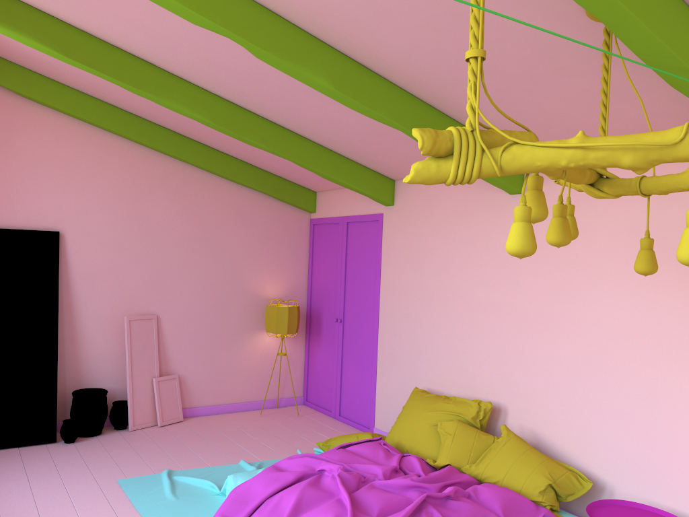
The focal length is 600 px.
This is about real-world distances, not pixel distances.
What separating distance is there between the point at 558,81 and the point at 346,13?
1387 millimetres

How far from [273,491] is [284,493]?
114 mm

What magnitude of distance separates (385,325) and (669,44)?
4.49 m

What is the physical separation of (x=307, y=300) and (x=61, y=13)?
4653 mm

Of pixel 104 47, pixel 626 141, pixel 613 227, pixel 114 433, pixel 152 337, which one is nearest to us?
pixel 626 141

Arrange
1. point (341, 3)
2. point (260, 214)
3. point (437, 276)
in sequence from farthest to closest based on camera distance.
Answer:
1. point (260, 214)
2. point (437, 276)
3. point (341, 3)

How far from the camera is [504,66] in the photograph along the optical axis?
3745mm

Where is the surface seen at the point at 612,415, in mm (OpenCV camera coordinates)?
(1982, 1110, 4410)

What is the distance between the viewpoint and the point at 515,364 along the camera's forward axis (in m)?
5.19

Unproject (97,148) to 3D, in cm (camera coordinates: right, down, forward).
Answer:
(-278, -132, 673)

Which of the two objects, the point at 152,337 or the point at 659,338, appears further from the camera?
the point at 152,337

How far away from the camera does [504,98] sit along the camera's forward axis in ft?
13.6

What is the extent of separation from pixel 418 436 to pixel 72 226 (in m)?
4.36

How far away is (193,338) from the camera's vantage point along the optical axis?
24.3 feet

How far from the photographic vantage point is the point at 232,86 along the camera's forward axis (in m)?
5.23

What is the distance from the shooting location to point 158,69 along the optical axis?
5237 mm

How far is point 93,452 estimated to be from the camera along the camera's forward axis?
594cm

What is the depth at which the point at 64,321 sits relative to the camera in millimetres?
6592

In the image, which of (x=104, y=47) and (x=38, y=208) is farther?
(x=38, y=208)

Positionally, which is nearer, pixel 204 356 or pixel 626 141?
pixel 626 141

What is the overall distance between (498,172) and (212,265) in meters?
5.98

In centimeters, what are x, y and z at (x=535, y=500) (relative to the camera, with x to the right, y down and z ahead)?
(139, 171, 434)

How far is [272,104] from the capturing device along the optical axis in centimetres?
541
